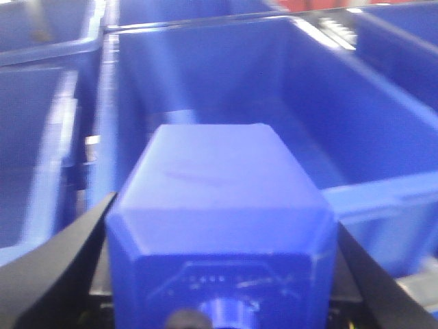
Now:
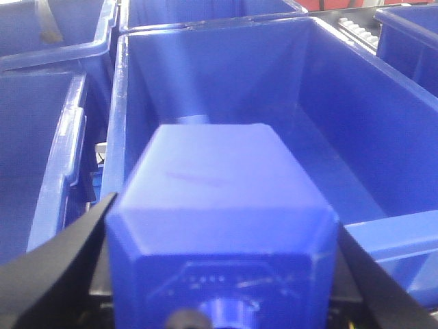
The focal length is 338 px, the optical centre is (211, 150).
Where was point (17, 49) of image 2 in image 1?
[12, 45]
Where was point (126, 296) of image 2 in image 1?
on the gripper
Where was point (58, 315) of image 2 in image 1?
on the gripper
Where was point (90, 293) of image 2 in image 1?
on the gripper
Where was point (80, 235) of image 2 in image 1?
on the gripper
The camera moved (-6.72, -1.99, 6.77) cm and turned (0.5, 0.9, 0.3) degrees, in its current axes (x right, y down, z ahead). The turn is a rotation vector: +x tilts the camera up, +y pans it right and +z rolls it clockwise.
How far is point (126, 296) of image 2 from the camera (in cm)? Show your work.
Match in image 1: it moves with the camera, so can't triangulate
Depth ≈ 6.6 cm
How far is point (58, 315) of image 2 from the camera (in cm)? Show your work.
Match in image 1: it moves with the camera, so can't triangulate
Depth ≈ 6.8 cm
